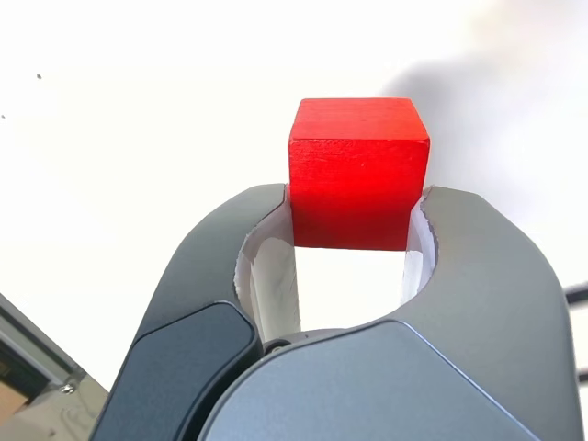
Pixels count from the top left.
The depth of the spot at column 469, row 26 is 19.4 cm.
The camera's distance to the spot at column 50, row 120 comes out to 28.2 cm.
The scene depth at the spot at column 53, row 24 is 24.4 cm.
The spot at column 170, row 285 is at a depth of 8.0 cm.
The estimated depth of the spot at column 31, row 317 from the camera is 42.3 cm.
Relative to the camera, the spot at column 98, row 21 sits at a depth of 23.6 cm.
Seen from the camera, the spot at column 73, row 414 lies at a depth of 201.9 cm.
